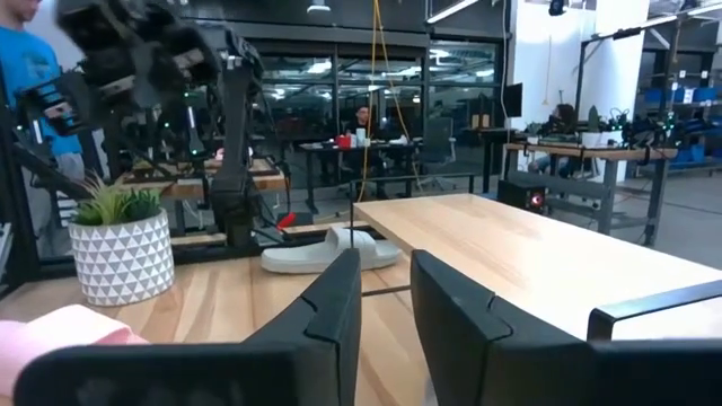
Less than 3.2 m from the camera: is that where the spot at (x=482, y=65) is? No.
Please verify whether the lens is less than 2 m from the spot at (x=568, y=185). No.
So how far away from us is the spot at (x=539, y=241) in this picture? 0.35 m.
Estimate the camera's range to the spot at (x=602, y=185). 3.03 m.
Length of the straight line joining the spot at (x=431, y=135) and the spot at (x=482, y=65)? 1.21 m.
